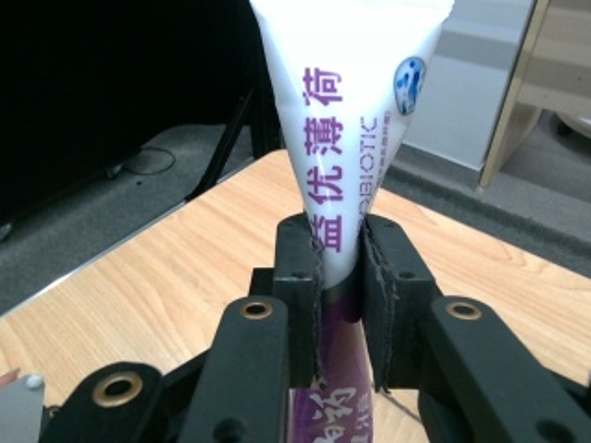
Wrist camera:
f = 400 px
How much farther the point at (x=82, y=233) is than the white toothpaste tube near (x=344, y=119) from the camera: 4 feet.
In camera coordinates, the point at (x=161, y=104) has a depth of 5 feet.
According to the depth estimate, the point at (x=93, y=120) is 5 feet from the camera.
